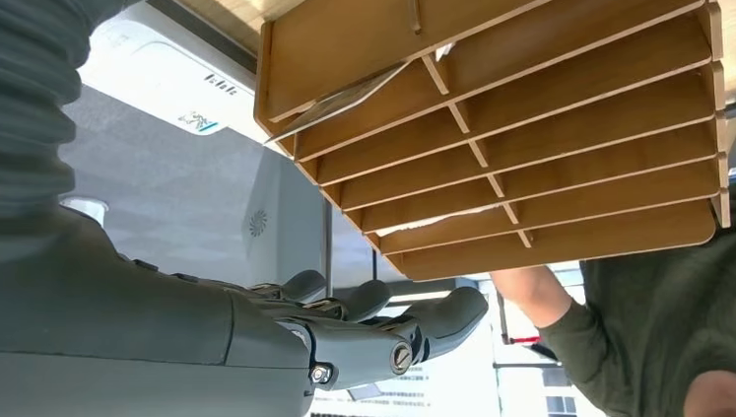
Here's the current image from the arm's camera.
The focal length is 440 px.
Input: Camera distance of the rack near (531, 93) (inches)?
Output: Roughly 8.3 inches
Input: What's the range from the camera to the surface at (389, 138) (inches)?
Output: Roughly 10.2 inches
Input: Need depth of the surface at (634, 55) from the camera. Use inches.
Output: Roughly 7.3 inches
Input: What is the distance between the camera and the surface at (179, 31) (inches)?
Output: Roughly 9.4 inches
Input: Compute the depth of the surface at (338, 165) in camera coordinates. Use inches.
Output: Roughly 11.0 inches
